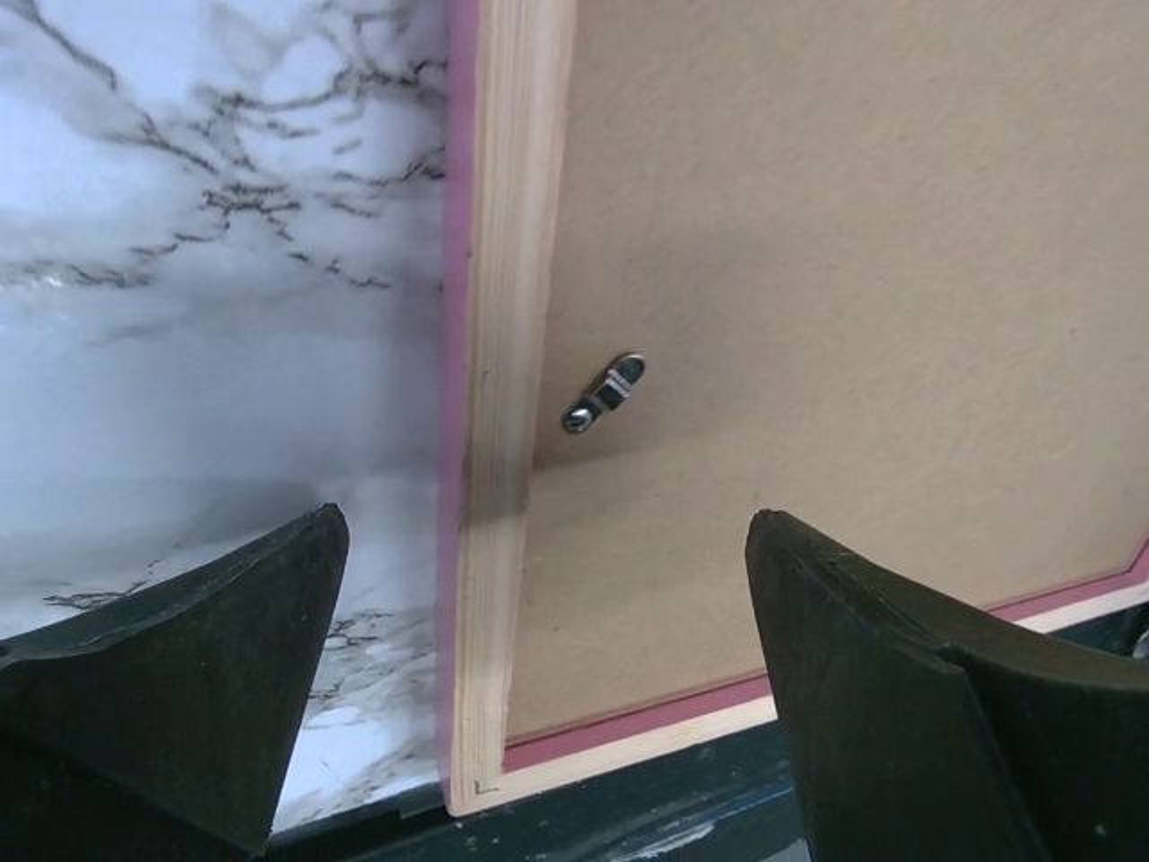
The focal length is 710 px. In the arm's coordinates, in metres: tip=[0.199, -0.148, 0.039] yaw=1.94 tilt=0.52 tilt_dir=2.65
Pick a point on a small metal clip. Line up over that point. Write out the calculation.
Small metal clip: pixel (613, 387)
Where the gripper would land: (526, 493)
Error right in the picture ~ 0.022 m
Error up in the picture ~ 0.021 m
Picture right, in the arm's axes = (cos(yaw), sin(yaw)) = (cos(1.94), sin(1.94)) = (-0.361, 0.933)
Picture up, in the arm's axes = (-sin(yaw), cos(yaw)) = (-0.933, -0.361)
Move = error right * picture right + error up * picture up = 0.022 * (-0.361, 0.933) + 0.021 * (-0.933, -0.361) = (-0.028, 0.013) m
Goal = tip + move = (0.199, -0.148) + (-0.028, 0.013) = (0.171, -0.135) m
Length of the move = sqrt((-0.028)**2 + 0.013**2) = 0.031 m
Lined up before the move (within 0.02 m)? 0.031 >= 0.02, so no
